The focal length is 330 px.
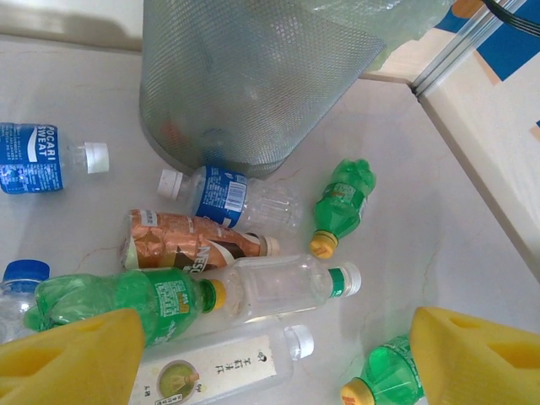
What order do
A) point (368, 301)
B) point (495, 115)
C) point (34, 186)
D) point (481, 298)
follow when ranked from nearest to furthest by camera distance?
1. point (34, 186)
2. point (368, 301)
3. point (481, 298)
4. point (495, 115)

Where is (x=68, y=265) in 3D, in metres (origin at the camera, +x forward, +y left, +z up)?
(0.306, 0.188, -0.059)

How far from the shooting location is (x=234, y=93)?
0.290 meters

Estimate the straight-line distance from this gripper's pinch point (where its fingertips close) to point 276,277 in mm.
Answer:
233

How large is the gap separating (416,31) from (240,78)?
14.7 cm

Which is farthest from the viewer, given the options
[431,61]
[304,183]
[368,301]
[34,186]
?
[431,61]

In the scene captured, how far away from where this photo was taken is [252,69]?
0.871ft

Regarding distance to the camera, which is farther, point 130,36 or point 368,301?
point 130,36

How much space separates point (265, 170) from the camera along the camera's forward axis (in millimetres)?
417

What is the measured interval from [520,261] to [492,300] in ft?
0.488

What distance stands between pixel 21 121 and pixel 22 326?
234 millimetres

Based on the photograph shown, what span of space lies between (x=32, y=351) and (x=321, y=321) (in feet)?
1.133

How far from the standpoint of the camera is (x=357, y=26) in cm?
23.4

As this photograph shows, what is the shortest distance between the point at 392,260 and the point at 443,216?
0.176m

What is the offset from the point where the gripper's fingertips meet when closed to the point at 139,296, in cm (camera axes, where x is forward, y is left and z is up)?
(14.7, 9.7, -3.4)

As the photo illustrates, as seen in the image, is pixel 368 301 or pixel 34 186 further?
pixel 368 301

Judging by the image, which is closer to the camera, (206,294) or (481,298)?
(206,294)

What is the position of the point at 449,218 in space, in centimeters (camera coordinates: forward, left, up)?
(58.4, -31.7, -3.0)

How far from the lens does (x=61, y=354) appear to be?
2.66 inches

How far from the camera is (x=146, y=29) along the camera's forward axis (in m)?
0.302

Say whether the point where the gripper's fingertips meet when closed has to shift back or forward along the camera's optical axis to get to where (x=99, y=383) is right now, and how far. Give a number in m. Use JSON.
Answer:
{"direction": "back", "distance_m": 0.020}

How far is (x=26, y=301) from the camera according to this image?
0.250 metres

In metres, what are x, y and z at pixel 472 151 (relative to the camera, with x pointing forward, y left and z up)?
(0.751, -0.460, 0.115)

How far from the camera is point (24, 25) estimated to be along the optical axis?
42.4 centimetres

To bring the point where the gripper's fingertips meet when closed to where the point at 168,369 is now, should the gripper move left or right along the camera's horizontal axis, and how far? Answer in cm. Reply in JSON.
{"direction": "left", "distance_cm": 7.8}

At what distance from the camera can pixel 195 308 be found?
27.6 centimetres

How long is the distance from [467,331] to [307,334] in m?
0.267
